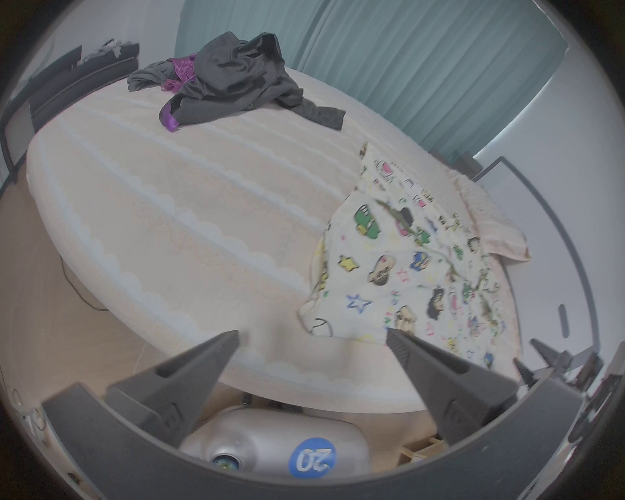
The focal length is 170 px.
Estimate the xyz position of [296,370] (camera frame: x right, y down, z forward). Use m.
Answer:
(-0.013, 0.098, 0.119)

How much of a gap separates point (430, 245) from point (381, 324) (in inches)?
8.30

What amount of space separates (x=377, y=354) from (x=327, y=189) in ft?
0.714

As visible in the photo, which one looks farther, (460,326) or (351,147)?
(351,147)

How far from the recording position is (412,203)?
1.115ft

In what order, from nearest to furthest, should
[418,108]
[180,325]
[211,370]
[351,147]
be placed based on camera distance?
[211,370]
[180,325]
[351,147]
[418,108]

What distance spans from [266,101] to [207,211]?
31.7 centimetres

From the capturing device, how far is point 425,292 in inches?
8.47

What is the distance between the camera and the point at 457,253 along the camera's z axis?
34.3 centimetres

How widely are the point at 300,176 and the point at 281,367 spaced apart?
0.226 metres

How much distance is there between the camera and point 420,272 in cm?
23.5

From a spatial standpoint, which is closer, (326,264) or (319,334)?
(319,334)

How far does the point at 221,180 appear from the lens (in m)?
0.171

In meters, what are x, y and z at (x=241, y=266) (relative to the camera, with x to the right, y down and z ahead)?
(-0.061, 0.014, 0.139)

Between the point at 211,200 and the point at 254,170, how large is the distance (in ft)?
0.241

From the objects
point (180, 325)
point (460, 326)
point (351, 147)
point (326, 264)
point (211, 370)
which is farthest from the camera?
point (351, 147)

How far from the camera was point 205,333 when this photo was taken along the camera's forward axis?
0.350 feet

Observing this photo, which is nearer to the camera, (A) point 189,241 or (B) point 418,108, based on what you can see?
(A) point 189,241

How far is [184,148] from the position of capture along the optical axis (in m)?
0.170

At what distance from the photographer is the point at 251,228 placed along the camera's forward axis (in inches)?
6.25

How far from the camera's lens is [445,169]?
3.015ft

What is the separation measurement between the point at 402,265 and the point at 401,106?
1.577m

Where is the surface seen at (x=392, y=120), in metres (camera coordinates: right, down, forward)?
(0.692, -1.116, 1.146)
